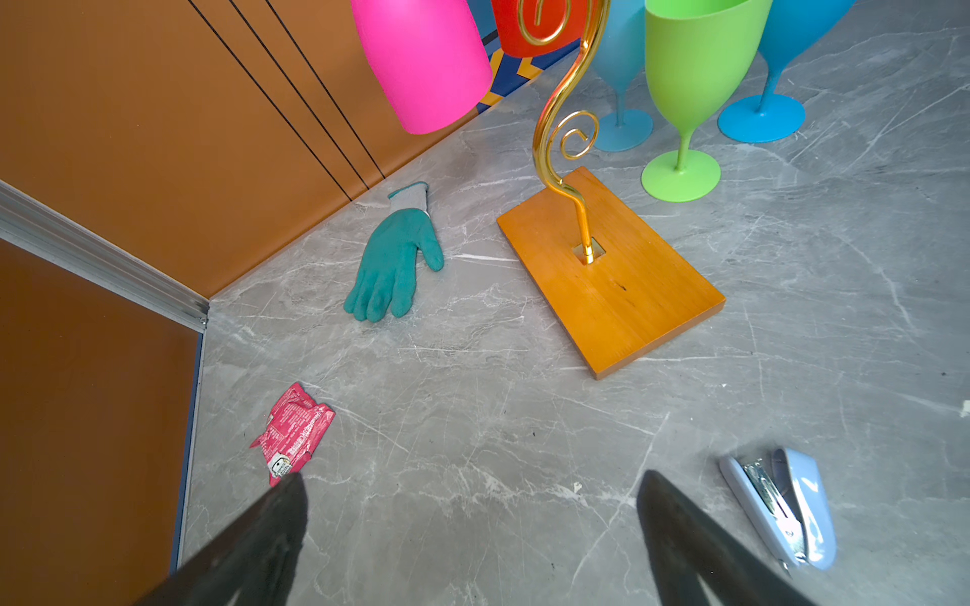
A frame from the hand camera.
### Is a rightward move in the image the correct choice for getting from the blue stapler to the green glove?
no

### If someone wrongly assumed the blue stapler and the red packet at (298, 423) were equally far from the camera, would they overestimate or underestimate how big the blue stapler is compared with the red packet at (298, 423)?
overestimate

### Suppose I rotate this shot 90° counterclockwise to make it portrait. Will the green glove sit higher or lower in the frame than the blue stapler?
lower

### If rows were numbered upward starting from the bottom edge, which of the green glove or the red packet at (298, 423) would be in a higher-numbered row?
the green glove

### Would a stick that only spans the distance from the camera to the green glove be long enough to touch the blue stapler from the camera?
yes

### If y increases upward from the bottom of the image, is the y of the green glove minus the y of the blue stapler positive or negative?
positive

